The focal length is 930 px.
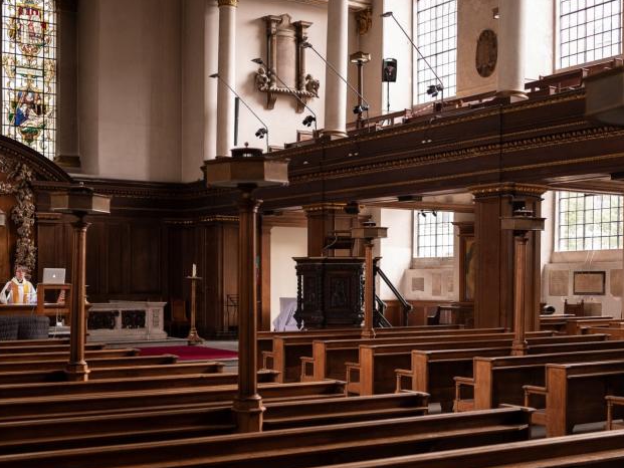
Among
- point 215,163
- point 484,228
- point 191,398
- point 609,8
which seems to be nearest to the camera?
point 215,163

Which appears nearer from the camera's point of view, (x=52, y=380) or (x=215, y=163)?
(x=215, y=163)

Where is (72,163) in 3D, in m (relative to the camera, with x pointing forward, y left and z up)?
(21.45, 5.51, 1.62)

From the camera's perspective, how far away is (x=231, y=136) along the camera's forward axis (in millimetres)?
21864

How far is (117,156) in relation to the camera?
70.2ft

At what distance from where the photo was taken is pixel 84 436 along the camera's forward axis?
4.61 m

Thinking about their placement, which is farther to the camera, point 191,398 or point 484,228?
point 484,228

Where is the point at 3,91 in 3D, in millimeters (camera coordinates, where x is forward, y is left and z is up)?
(20952, 6926, 3181)

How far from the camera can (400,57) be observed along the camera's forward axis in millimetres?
23568

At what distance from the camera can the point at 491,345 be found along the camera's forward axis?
34.7 feet

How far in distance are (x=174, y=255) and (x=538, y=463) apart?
1817 cm

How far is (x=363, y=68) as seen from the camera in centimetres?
2398

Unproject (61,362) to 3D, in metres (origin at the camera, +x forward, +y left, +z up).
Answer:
(7.25, 1.97, -1.01)

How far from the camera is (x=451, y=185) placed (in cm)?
1481

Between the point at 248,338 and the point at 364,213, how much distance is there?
55.9 feet

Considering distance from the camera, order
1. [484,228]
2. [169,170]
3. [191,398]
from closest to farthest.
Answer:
1. [191,398]
2. [484,228]
3. [169,170]

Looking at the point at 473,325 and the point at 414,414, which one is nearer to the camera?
the point at 414,414

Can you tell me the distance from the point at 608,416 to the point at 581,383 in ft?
1.41

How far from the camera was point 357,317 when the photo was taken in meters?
15.4

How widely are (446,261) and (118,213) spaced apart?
8.04 metres

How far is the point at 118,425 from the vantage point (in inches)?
189

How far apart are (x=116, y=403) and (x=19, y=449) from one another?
3.64 ft

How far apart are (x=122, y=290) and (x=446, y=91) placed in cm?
903
